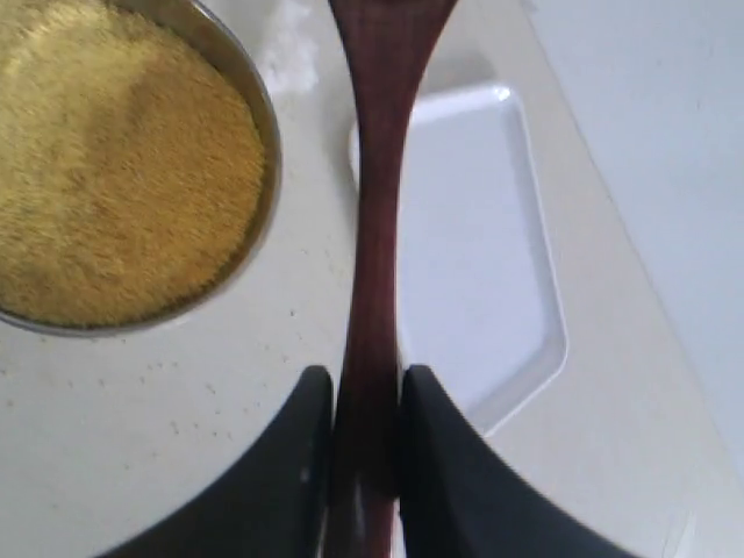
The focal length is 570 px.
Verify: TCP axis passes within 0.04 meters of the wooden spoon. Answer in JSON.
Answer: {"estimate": false}
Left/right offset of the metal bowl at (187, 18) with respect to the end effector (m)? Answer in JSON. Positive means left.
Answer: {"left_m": 0.071}
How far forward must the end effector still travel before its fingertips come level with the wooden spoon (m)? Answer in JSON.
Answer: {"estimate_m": 0.011}
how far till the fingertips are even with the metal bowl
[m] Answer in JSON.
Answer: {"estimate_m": 0.151}
